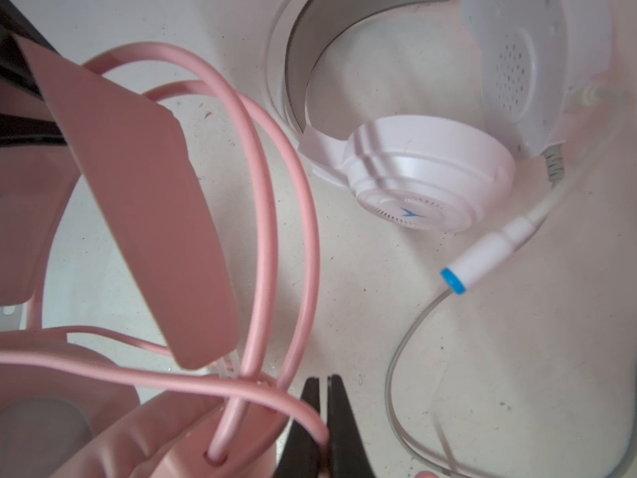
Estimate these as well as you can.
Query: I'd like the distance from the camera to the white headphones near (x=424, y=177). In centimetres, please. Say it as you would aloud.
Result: thirteen centimetres
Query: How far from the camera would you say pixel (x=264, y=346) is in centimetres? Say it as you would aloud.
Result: eight centimetres
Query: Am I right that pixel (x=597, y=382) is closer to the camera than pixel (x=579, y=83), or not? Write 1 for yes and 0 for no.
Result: 0
